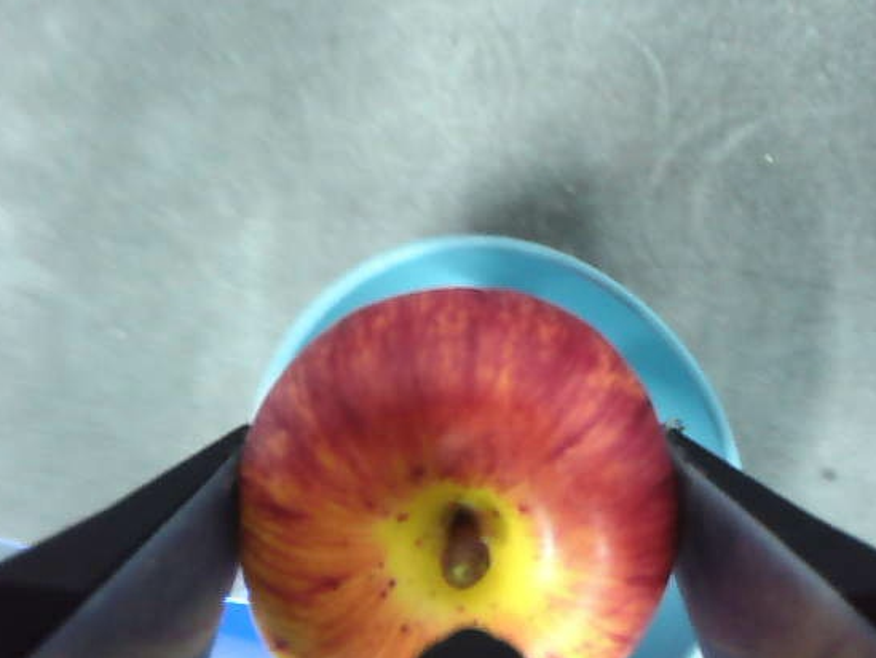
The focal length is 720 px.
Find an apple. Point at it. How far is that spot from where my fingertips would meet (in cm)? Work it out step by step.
Where the fingertips would meet: pixel (460, 443), depth ~ 13.4 cm
Apple: pixel (457, 465), depth ~ 9.8 cm
Forward = object depth - fingertip depth = 9.8 - 13.4 = -3.6 cm
Right of the fingertips ~ 0.0 cm
Down from the fingertips ~ -0.4 cm
Straight-line distance = sqrt(forward**2 + right**2 + down**2) = sqrt((-3.6)**2 + 0.0**2 + (-0.4)**2) = 3.6 cm
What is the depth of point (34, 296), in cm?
29.2
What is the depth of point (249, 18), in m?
0.251
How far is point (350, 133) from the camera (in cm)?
23.9
